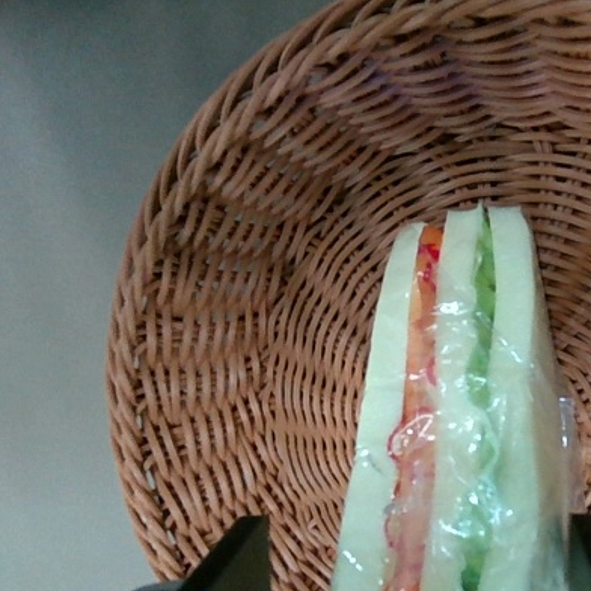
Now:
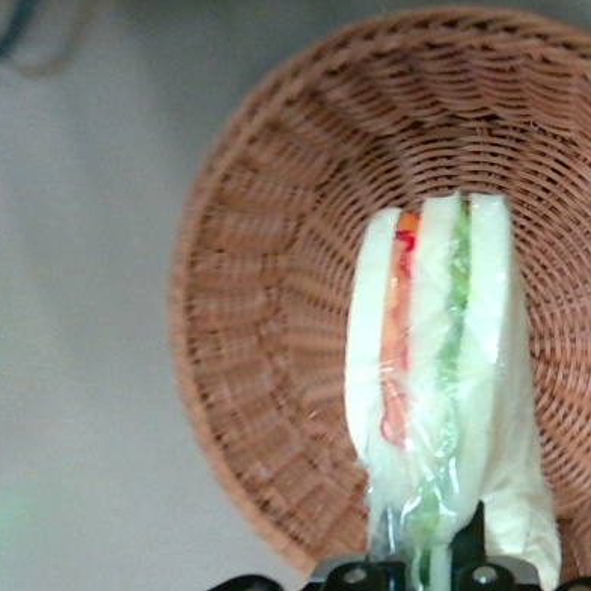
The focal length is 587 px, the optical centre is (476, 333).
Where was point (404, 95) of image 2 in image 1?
[431, 97]
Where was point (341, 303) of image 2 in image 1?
[347, 381]
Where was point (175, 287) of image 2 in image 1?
[118, 369]
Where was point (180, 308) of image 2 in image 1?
[125, 398]
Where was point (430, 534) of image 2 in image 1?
moved
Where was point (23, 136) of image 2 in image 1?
out of view
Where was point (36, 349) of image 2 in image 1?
out of view
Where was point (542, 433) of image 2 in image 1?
out of view
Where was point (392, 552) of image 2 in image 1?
moved
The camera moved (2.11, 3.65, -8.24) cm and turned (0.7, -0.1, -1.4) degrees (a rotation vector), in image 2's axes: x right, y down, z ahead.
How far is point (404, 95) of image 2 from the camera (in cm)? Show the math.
Same point in image 1: (431, 97)
Lens distortion: small
Corrected for the turn = (431, 97) rotated by (-0.7, 0.1, 1.4) degrees = (438, 104)
Shift in x = 438 - 404 = 34 px
Pixels from centre = 438 - 476 = -38 px
Depth = (focal length * move right - pixels from centre * move ahead) / shift = (587 * 2.11 - (-38) * (-8.24)) / 34 = (1238.57 - 313.12) / 34 = 925.45 / 34 = 27.2 cm
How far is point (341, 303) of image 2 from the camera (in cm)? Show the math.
Same point in image 1: (347, 381)
Lens distortion: small
Corrected for the turn = (347, 381) rotated by (-0.7, 0.1, 1.4) degrees = (347, 385)
Shift in y = 385 - 303 = 82 px
Pixels from centre = 385 - 333 = 52 px
Depth = (focal length * move down - pixels from centre * move ahead) / shift = (587 * 3.65 - 52 * (-8.24)) / 82 = (2142.55 - (-428.48)) / 82 = 2571.03 / 82 = 31.4 cm
